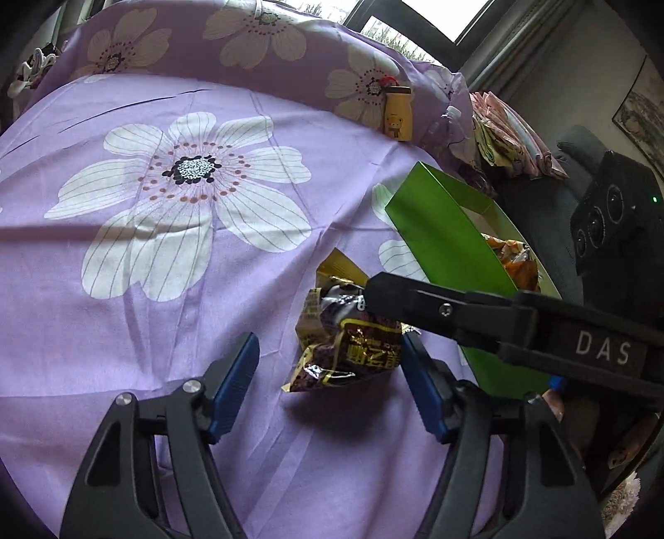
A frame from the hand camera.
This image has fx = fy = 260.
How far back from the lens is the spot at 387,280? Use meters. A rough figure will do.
0.11 m
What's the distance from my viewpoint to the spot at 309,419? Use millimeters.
112 mm
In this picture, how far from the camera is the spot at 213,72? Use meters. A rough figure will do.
0.33 m
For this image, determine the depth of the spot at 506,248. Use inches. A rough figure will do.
8 in
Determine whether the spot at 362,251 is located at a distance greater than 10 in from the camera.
No
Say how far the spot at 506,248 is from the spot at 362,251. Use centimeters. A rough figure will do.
15 cm
